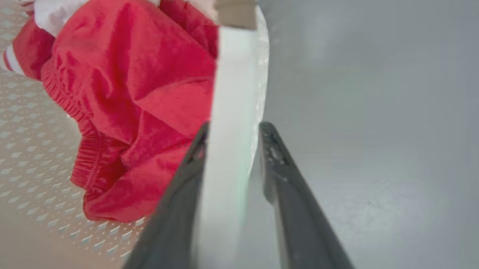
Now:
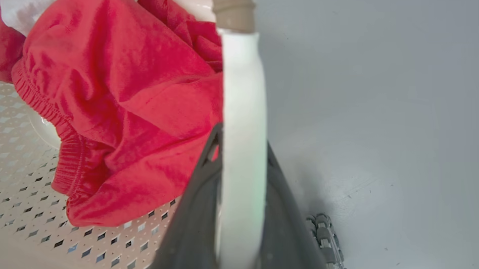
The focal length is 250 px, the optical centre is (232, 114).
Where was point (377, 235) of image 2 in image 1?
out of view
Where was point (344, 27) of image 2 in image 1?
[447, 110]
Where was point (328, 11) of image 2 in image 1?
[422, 82]
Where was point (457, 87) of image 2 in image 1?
out of view
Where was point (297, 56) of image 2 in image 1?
[361, 145]
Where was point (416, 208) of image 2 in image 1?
out of view
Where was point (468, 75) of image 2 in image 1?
out of view
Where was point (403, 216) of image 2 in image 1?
out of view
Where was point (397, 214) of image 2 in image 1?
out of view
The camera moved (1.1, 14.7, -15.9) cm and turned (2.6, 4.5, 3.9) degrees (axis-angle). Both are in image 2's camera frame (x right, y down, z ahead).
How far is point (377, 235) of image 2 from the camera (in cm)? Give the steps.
In image 1: out of view, so can't triangulate
Depth by eye ≈ 49.1 cm
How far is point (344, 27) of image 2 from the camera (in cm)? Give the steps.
In image 1: (447, 110)
Lens distortion: too large to triangulate
Depth by eye ≈ 43.6 cm
